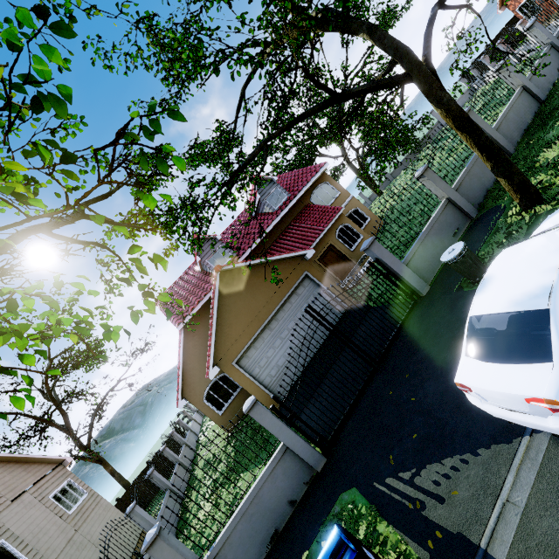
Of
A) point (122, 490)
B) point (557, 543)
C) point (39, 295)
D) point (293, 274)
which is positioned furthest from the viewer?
point (122, 490)

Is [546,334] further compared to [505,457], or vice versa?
[505,457]

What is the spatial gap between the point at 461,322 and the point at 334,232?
12085 millimetres

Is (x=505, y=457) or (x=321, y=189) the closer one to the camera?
(x=505, y=457)

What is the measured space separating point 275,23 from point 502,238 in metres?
7.67

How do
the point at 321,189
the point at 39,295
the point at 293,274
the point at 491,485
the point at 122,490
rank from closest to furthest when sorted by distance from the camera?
1. the point at 39,295
2. the point at 491,485
3. the point at 293,274
4. the point at 321,189
5. the point at 122,490

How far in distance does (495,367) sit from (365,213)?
1878cm

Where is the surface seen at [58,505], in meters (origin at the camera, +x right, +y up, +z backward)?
(-10.87, -11.08, -13.72)

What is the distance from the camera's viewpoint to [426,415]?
18.1ft

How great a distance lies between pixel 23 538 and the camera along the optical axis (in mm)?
11367

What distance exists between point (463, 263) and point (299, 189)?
14.8m

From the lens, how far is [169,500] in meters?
13.9

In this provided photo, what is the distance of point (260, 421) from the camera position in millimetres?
7004

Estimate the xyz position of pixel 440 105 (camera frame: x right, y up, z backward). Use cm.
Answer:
(419, 453, -727)

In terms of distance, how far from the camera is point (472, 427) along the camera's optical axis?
15.2ft

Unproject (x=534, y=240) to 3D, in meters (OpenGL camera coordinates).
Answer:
(3.99, 0.61, -4.36)

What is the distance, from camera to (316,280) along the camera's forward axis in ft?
42.0

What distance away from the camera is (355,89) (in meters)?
8.05

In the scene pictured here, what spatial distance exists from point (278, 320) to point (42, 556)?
13440 millimetres

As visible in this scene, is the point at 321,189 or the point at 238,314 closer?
the point at 238,314

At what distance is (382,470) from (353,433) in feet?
4.98

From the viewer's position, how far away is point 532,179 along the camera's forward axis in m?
8.07

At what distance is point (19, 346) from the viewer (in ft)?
7.05
